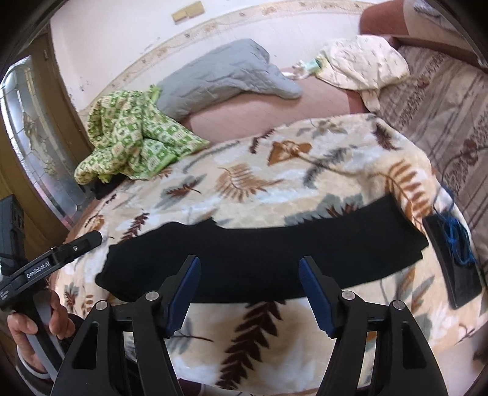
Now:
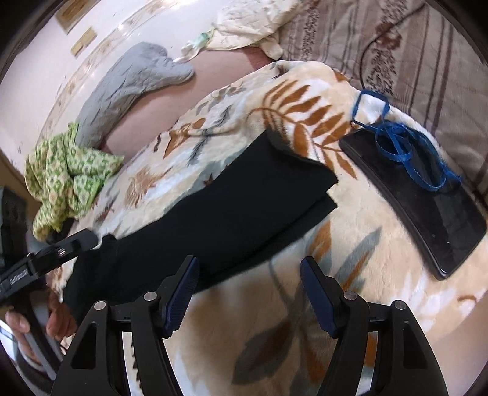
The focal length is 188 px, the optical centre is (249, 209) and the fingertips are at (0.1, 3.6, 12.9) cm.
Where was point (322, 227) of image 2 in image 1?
[412, 269]
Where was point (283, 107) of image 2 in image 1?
[402, 184]
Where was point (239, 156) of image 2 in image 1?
[367, 206]
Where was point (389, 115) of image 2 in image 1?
[452, 210]
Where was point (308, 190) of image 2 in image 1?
[412, 246]
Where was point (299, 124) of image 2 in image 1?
[410, 201]
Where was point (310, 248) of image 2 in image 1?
[403, 279]
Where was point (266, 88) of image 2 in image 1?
[390, 160]
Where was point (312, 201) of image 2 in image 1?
[412, 253]
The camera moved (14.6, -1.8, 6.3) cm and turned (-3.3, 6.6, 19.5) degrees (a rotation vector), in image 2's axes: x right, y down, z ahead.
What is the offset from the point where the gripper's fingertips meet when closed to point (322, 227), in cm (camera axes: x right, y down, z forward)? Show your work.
Match in image 1: (412, 269)
Lens distortion: too large to triangulate
Depth by eye ~ 12.2 cm
Right of the camera ~ 5.1 cm
Down from the camera ~ 1.2 cm
Offset = (right, down, depth) - fingertips = (5.1, 1.2, 12.2) - (0.1, 3.6, 12.9) = (5.0, -2.4, -0.7) cm
Between the fingers? no
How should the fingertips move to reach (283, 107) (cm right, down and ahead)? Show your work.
Match in image 1: (402, 184)
Lens distortion: too large to triangulate
Depth by eye ~ 17.3 cm
Right of the camera ~ 3.6 cm
Down from the camera ~ -10.7 cm
Offset = (right, down, depth) - fingertips = (3.6, -10.7, 17.3) - (0.1, 3.6, 12.9) = (3.5, -14.3, 4.4) cm
Between the fingers? no
